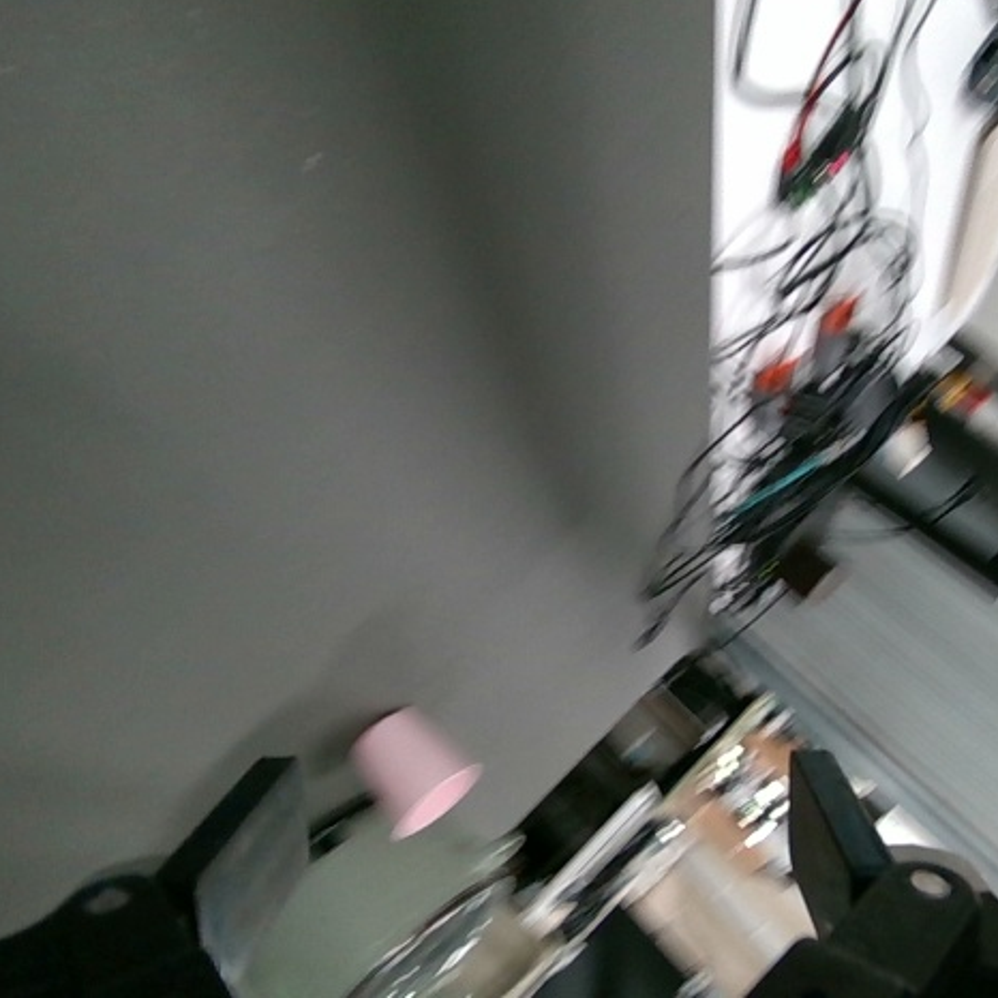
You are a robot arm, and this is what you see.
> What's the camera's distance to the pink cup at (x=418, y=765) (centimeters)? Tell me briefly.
The camera is separated from the pink cup at (x=418, y=765) by 70.3 centimeters.
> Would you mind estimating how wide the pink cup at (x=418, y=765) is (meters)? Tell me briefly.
The estimated width of the pink cup at (x=418, y=765) is 0.101 meters.
